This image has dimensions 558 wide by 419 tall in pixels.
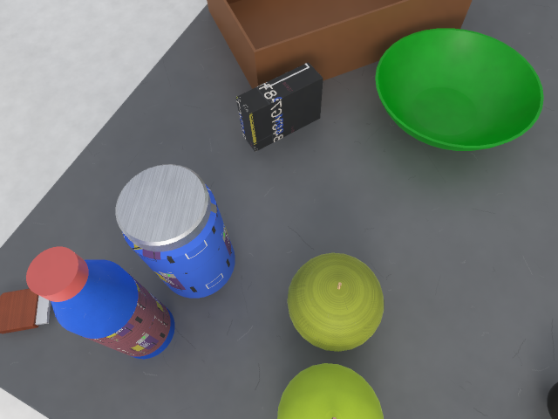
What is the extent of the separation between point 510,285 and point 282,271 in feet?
0.723

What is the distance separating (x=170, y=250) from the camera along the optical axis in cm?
29.1

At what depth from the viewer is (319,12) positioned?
0.582 m

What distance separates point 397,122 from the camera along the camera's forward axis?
0.431m

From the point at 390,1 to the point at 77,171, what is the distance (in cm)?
48.9

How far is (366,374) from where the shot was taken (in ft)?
1.165

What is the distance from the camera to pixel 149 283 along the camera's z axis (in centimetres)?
40.3

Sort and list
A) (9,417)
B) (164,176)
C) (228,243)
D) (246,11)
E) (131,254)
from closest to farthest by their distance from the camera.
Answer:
(164,176), (228,243), (131,254), (246,11), (9,417)

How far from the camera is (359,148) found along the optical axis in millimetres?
470

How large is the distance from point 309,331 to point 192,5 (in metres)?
1.889

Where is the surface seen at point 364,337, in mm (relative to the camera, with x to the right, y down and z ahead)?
(68, 102, 321)

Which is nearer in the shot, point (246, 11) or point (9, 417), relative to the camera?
point (246, 11)

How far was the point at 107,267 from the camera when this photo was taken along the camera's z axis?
0.273m

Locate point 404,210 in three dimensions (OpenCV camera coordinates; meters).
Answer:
(0.134, 0.001, 0.429)

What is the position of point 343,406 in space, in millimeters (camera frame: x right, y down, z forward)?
(44, 136, 279)

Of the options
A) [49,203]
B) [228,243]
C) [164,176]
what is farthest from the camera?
[49,203]

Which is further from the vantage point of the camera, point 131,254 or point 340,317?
point 131,254

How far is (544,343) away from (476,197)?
0.503 feet

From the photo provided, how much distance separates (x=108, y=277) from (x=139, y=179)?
7.9cm

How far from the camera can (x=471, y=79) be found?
1.635 feet

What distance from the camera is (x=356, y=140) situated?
475mm

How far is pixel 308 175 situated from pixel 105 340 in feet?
0.866

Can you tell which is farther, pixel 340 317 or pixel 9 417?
pixel 9 417
